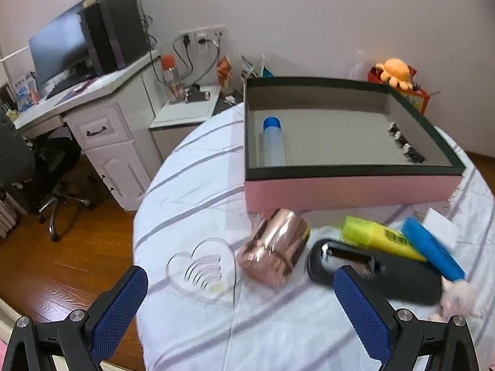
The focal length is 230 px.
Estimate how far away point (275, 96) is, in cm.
35.1
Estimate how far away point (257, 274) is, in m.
0.174
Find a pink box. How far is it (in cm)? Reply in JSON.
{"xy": [353, 111], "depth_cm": 34.5}
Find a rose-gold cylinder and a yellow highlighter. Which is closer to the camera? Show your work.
Rose-gold cylinder: at (269, 258), depth ≈ 15.8 cm
Yellow highlighter: at (358, 233), depth ≈ 19.0 cm
Comparison: 15.8 < 19.0
Closer: rose-gold cylinder
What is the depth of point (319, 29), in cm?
82.7
